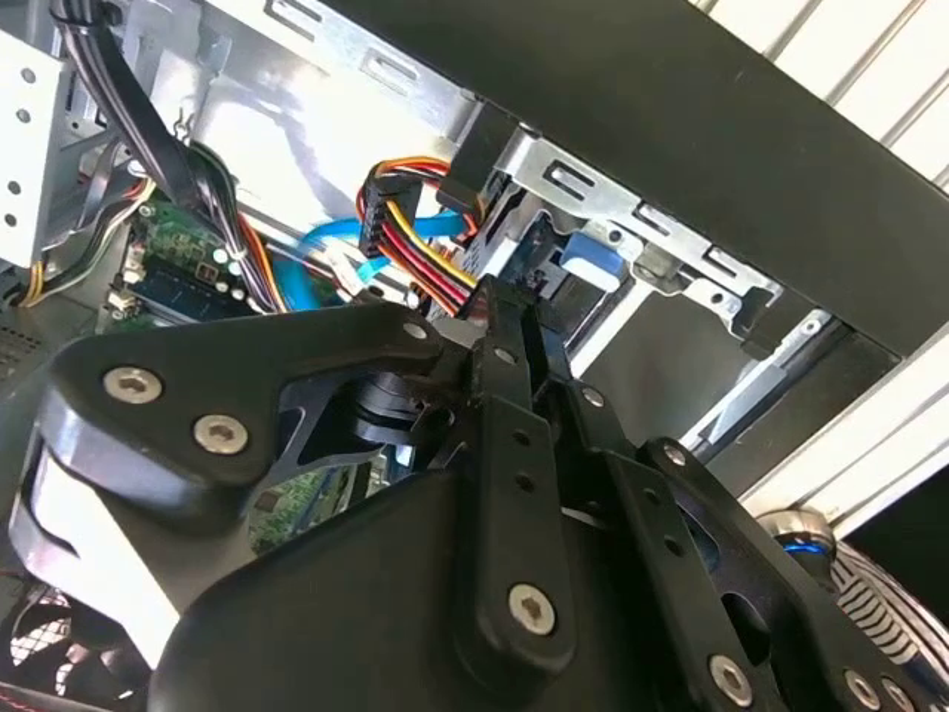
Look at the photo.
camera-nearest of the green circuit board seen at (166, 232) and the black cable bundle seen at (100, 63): black cable bundle
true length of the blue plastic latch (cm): 1.7
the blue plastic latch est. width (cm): 1.0
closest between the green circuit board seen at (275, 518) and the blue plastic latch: blue plastic latch
